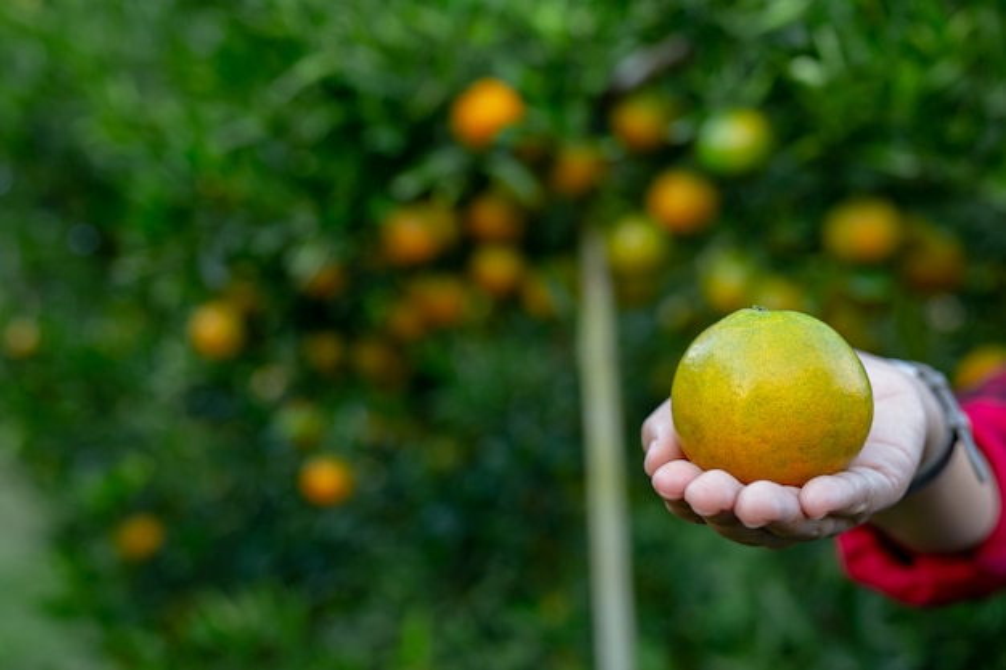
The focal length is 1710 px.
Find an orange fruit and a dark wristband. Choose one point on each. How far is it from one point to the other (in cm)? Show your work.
Orange fruit: pixel (772, 397), depth: about 59.4 cm
Dark wristband: pixel (952, 426), depth: about 68.4 cm
Offset across the image: about 8.7 cm
Depth offset = 68.4 - 59.4 = 9.0 cm
Total distance = sqrt(offset across the image^2 + depth offset^2) = sqrt(8.7^2 + 9.0^2) = 12.5 cm
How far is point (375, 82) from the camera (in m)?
0.930
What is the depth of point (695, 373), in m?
0.606
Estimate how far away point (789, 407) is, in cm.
59.1
